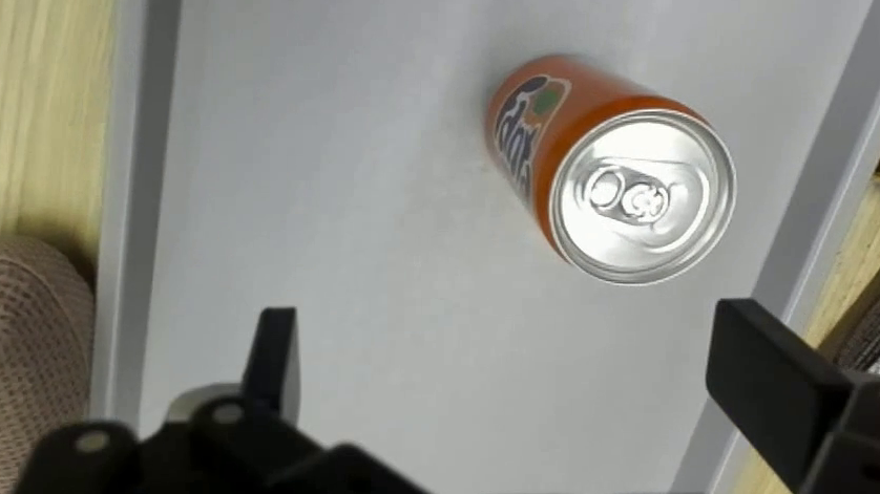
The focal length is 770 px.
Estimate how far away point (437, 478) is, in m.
0.382
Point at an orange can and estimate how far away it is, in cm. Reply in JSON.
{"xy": [611, 170], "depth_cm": 22.0}
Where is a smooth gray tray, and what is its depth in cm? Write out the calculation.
Location: (355, 140)
Endpoints: (105, 190), (860, 190)
Apparent size = 860 - 105 = 755 px
Physical size: about 30.8 cm
Distance from the camera = focal length * physical size / apparent size = 770 * 30.8 / 755 = 31.4 cm
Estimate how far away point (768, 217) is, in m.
0.334
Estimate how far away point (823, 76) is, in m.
0.312
